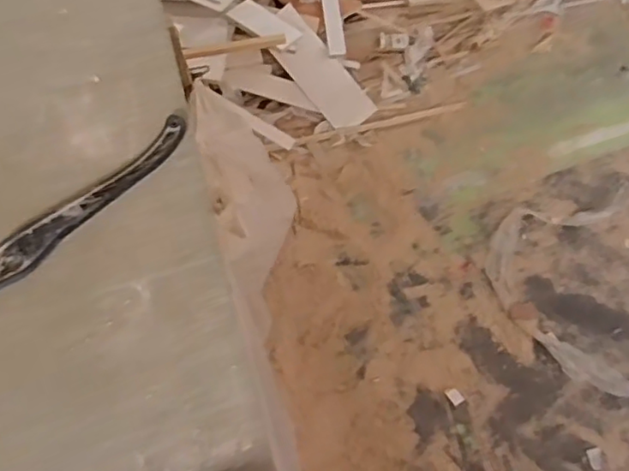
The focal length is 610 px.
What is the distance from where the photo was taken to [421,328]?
1.539 m

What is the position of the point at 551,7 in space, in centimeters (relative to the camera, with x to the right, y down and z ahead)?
(81.9, -79.7, 209.2)

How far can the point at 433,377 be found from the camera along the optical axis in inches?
59.11

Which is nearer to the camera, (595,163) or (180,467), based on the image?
(180,467)

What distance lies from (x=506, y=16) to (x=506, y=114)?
0.484 m

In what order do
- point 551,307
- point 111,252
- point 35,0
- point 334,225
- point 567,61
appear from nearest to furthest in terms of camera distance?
point 111,252 → point 35,0 → point 551,307 → point 334,225 → point 567,61

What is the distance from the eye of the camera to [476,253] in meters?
1.643

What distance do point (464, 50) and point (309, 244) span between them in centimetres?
93.3

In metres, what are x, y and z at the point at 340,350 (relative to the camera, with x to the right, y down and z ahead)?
(0.064, 0.280, 1.567)

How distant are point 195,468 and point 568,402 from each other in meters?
1.026

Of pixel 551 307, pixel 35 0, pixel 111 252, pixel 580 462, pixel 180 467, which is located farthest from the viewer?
pixel 551 307

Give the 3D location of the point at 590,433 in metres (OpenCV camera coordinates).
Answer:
(0.602, 0.425, 1.403)

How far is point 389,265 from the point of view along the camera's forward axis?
1654mm

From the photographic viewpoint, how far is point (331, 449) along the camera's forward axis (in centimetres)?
146.8

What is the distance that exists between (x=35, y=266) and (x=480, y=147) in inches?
53.70

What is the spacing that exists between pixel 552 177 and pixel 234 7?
1.058 meters

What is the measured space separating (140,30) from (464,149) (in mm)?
1038

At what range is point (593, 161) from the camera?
5.880ft

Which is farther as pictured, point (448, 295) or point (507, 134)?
point (507, 134)

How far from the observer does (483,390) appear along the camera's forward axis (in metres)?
1.478

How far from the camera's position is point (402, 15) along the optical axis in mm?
2064

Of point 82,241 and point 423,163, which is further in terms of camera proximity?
point 423,163

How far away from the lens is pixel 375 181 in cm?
177.4
